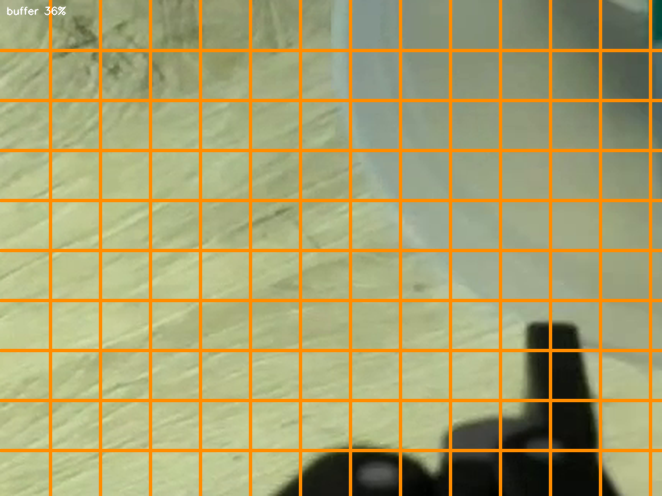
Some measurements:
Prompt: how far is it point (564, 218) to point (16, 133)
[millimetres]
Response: approximately 155mm

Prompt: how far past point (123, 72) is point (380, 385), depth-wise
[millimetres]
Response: approximately 65mm

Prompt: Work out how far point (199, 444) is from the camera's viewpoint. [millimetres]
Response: approximately 373mm

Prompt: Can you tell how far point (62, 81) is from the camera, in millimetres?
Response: approximately 274mm

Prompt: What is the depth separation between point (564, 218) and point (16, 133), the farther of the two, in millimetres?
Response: approximately 101mm

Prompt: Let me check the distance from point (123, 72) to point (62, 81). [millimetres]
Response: approximately 16mm

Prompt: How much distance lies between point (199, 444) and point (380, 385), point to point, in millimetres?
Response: approximately 73mm

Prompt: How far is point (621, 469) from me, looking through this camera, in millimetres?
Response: approximately 334mm

